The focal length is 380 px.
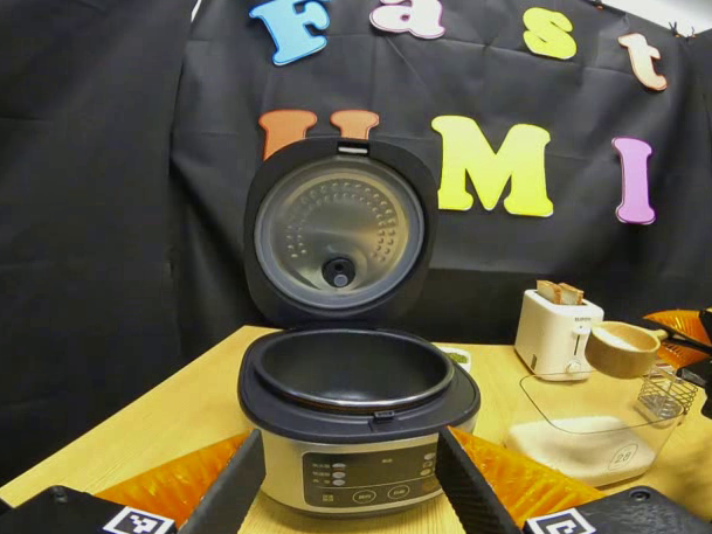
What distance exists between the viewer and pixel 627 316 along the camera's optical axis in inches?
35.88

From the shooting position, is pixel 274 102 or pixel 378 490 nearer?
pixel 378 490

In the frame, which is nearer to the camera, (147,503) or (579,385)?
(147,503)

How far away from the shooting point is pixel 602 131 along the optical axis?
86.1cm

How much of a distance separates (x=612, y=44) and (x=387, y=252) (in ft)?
4.026

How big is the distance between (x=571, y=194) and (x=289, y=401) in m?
0.969

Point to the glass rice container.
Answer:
(590, 429)

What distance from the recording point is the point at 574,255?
35.49 inches

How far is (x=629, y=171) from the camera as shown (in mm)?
841

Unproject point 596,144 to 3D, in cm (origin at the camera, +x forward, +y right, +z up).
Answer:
(87.0, 70.0, 41.5)

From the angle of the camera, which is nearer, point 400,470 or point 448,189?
point 400,470

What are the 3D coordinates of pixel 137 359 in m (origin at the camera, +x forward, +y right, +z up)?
(0.801, -0.556, -0.261)

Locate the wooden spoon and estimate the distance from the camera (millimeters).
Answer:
(624, 348), 268 millimeters

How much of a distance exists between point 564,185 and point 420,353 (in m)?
0.804

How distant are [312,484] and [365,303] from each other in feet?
0.818

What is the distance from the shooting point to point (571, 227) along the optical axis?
0.898 metres

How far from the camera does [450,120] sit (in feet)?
2.987

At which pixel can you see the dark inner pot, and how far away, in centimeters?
(350, 369), 41.5 centimeters

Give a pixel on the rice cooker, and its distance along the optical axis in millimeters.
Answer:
(356,422), 244 millimeters

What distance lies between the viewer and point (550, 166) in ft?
2.953

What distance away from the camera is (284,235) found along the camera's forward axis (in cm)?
40.2
